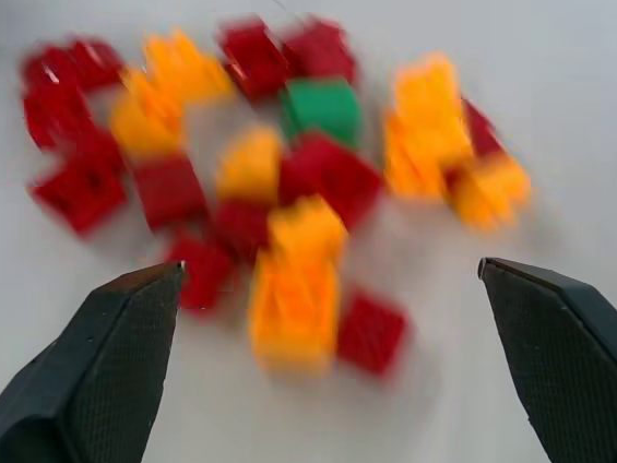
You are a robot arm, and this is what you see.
- How far would I have to move to get from the surface at (356, 287) to the surface at (549, 446) in a straight line?
- approx. 13.1 centimeters
- the surface at (549, 446) or the surface at (321, 176) nearer to camera
- the surface at (549, 446)
- Which has the larger depth value, the surface at (356, 287) or the surface at (145, 85)?
- the surface at (145, 85)
- Let me check the distance from the surface at (498, 209) to the surface at (321, 176).
- approx. 8.9 centimeters
- how far is it the surface at (289, 130) to the surface at (547, 250)
- approx. 15.1 centimeters
- the depth at the surface at (498, 209)?
- approx. 21.0 centimeters
- i need the depth for the surface at (547, 250)
- approx. 22.1 centimeters
